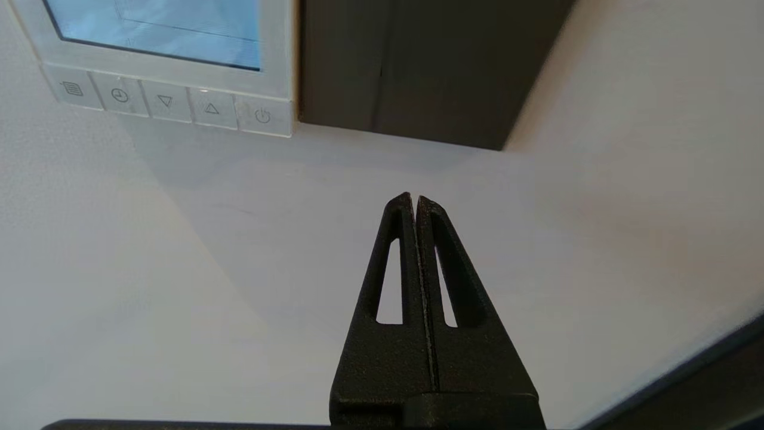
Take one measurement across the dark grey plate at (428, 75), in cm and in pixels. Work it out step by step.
Physical span ~ 8.4 cm
Edges: (299, 75), (538, 75)
Span in the image = 538 - 299 = 239 px
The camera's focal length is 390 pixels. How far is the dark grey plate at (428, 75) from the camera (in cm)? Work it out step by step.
Distance from the camera = focal length * physical span / span in the image = 390 * 8.4 / 239 = 13.7 cm
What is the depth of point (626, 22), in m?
0.14
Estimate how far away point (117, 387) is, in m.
0.35
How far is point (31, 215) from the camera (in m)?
0.20
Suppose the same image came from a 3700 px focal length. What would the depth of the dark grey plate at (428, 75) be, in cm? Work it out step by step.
Distance from the camera = focal length * physical span / span in the image = 3700 * 8.4 / 239 = 130.0 cm
